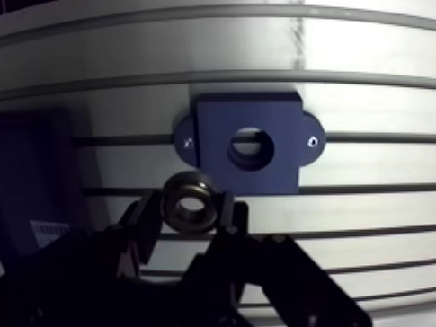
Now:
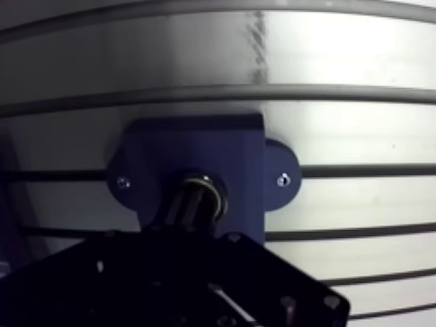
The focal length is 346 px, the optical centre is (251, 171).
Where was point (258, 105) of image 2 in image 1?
[296, 85]
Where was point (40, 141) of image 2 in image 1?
[115, 111]
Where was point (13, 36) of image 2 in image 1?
[97, 24]
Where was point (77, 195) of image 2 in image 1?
[143, 157]
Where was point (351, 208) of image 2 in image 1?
[363, 168]
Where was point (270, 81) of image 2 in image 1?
[306, 68]
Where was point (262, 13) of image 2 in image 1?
[302, 18]
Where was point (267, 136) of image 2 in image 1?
[303, 109]
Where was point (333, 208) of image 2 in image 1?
[349, 168]
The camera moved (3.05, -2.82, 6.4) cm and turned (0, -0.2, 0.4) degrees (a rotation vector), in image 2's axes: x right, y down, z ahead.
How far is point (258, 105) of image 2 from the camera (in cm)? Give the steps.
Same point in image 1: (296, 85)
Lens distortion: small
With the camera's turn undone = (296, 85) rotated by (0, 0.2, -0.4) degrees = (297, 85)
Disparity in x = 297 - 258 = 39 px
Pixels from centre = 297 - 251 = 46 px
Depth = (focal length * move right - pixels from centre * move ahead) / disparity = (346 * 3.05 - 46 * 6.4) / 39 = (1055.3 - 294.4) / 39 = 760.9 / 39 = 19.5 cm
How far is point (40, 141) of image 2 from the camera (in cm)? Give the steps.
Same point in image 1: (115, 111)
Lens distortion: too large to triangulate
Depth by eye ~ 19.7 cm
